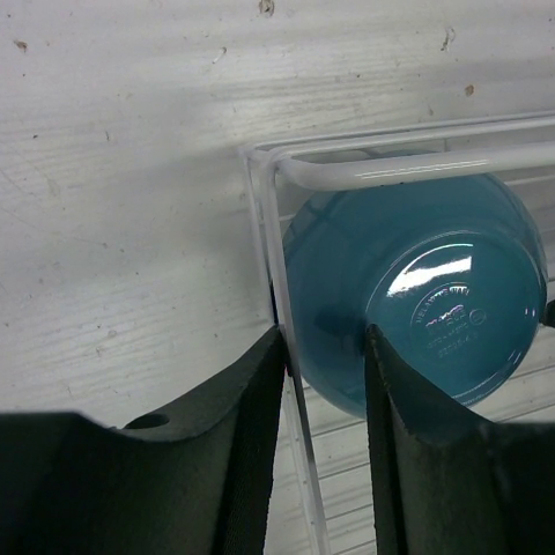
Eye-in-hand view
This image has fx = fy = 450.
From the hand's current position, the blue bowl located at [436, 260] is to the right.
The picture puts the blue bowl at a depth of 149 millimetres.
